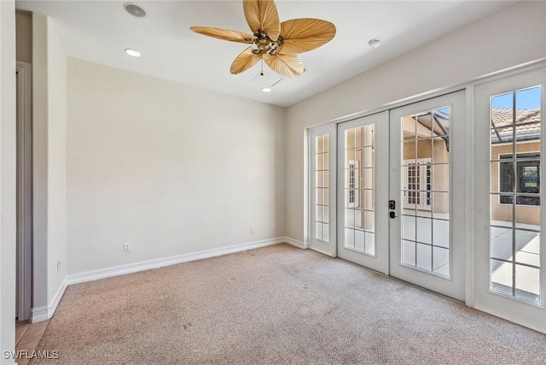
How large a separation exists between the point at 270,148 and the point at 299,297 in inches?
118

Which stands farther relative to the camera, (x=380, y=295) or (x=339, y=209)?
(x=339, y=209)

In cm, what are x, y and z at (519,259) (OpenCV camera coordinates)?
(231, 72, 219)

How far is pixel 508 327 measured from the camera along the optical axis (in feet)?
6.91

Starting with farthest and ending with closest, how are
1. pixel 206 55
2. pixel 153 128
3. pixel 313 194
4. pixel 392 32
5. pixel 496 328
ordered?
pixel 313 194 → pixel 153 128 → pixel 206 55 → pixel 392 32 → pixel 496 328

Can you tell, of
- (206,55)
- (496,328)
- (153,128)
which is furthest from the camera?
(153,128)

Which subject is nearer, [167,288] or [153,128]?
[167,288]

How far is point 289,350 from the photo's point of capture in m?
1.86

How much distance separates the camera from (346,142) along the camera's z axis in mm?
3873

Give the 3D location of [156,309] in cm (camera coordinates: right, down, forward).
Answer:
(-123, 133, 247)

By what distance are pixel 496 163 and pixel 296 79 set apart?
266cm

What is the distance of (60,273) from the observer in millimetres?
2752

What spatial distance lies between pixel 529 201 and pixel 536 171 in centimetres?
27

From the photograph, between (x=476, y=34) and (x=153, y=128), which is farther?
(x=153, y=128)

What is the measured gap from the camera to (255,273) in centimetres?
337

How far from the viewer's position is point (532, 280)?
212cm

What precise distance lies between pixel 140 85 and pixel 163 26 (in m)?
1.35

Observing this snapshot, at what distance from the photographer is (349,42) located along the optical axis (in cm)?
264

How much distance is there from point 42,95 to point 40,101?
6 cm

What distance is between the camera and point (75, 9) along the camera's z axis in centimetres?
220

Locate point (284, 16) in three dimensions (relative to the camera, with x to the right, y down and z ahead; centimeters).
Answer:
(11, -161, 229)

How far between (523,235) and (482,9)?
2.11m

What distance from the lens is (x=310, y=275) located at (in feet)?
10.8
